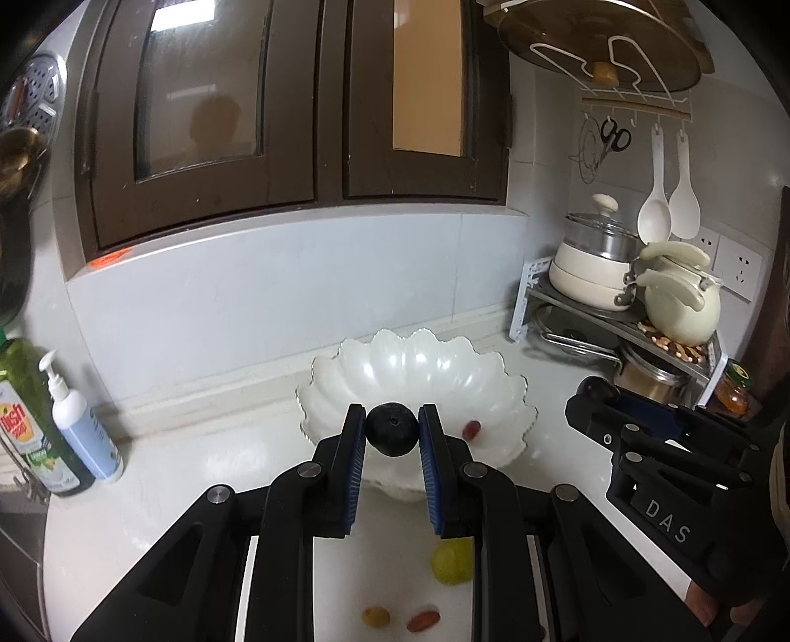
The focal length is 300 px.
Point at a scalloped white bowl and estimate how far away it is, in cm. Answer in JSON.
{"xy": [420, 365], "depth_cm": 46.1}
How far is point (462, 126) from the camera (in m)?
0.472
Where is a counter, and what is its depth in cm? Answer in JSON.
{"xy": [208, 464], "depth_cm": 30.9}
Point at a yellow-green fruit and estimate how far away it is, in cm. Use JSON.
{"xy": [452, 561], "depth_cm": 19.7}
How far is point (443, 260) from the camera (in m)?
0.482
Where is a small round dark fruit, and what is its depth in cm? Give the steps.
Pixel: (390, 429)
Edge pixels: (392, 402), (392, 457)
Span in the image = 457 − 402 = 55 px
Physical span ≈ 2.3 cm
Distance from the camera = focal length × physical span ÷ span in the image = 300 × 2.3 ÷ 55 = 12.5 cm
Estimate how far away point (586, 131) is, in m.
0.394
